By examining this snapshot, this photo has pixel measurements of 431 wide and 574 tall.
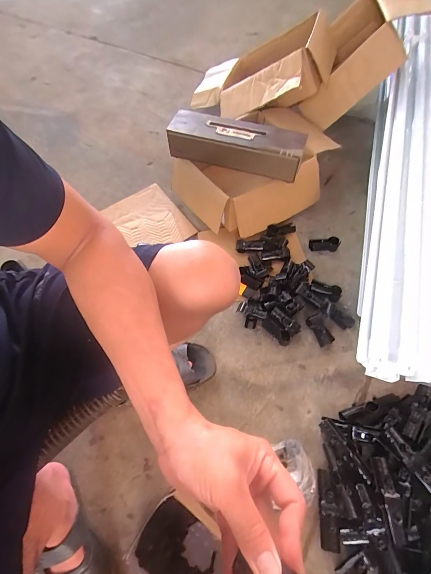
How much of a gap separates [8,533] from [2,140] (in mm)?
438

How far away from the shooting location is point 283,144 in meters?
0.833

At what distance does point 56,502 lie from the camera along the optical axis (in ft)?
1.704

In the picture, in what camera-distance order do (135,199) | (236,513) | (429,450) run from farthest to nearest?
(135,199), (429,450), (236,513)

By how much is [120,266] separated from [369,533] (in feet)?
2.113

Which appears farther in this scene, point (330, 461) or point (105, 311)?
point (330, 461)

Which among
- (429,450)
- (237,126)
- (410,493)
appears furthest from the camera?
(237,126)

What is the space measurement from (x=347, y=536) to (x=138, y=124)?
158.6cm

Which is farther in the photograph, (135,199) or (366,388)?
(135,199)

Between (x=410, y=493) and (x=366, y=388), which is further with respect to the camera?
(x=366, y=388)

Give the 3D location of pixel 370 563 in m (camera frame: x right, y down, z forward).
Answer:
(0.282, 0.504, 0.539)

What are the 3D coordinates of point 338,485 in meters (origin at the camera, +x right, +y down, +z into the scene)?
(0.241, 0.388, 0.580)

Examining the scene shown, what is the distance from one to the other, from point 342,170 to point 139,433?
1019mm

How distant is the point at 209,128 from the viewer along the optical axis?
0.902 metres

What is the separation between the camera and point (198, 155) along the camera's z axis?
2.960 feet

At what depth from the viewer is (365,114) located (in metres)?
1.283

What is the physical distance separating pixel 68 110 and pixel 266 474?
1883 millimetres

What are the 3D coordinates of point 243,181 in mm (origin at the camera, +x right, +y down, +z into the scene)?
(81, -317, 895)

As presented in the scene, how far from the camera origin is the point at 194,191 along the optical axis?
0.955m

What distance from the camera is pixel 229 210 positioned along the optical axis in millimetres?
866

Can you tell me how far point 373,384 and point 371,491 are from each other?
0.764ft

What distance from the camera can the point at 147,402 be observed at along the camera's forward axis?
283mm

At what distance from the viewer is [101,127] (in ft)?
4.707
